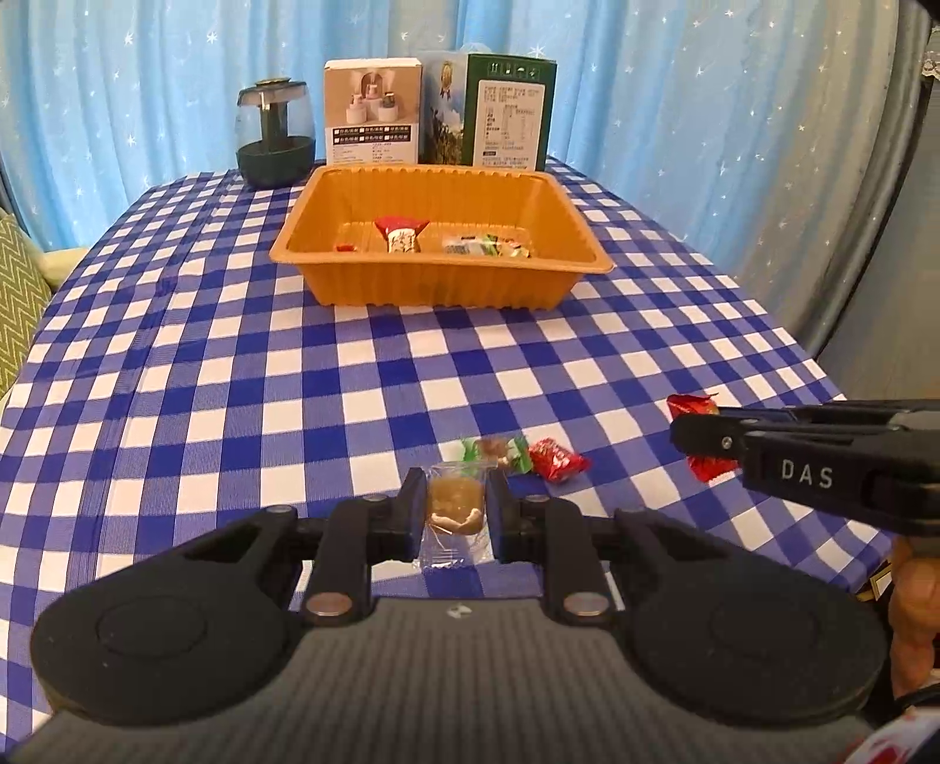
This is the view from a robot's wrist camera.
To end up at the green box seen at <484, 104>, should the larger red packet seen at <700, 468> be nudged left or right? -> left
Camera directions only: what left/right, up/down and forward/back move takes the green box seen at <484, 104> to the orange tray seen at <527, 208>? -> right 0.046 meters, down 0.145 meters and forward 0.003 meters
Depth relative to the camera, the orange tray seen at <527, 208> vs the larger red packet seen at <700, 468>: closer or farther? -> farther
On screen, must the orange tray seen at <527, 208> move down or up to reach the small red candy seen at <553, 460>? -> down
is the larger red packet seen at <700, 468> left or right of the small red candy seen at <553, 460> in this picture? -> right
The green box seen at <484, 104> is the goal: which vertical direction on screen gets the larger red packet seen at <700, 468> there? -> up
